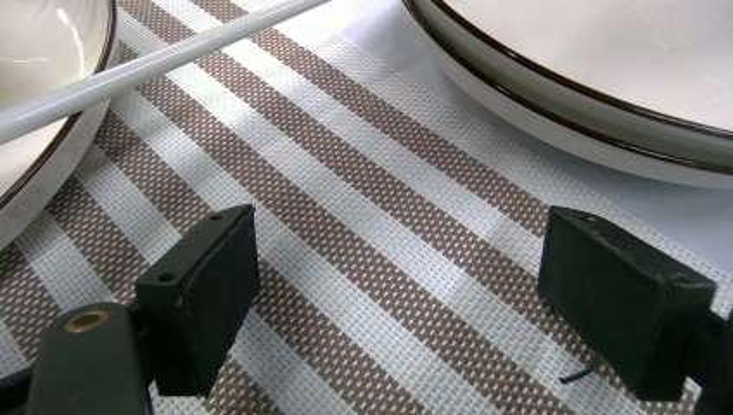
Along the viewing direction, how far away is the mat seen at (363, 199)? Reply in plain English. The mat seen at (363, 199) sits about 11.4 cm away.
Relative to the camera, is point (68, 158) nearer than point (166, 388)? (Y/N) N.
What's the distance from my viewpoint to point (225, 279)? Reply in plain English. Its depth is about 7.1 cm.
how about point (348, 229), is it farther than 6 cm from the camera
(Y/N) Y.
What distance is point (87, 225) from the camera at? Reply in plain English. The depth is 10.9 cm.
What distance is point (85, 287) from the camera at? Reply in plain English. The depth is 10.0 cm.
Range to point (329, 327)? Reply in plain English. Roughly 9.6 cm from the viewpoint.
distance the mat seen at (363, 199) and point (68, 158)
Reply in plain English. 7.6 cm or so.
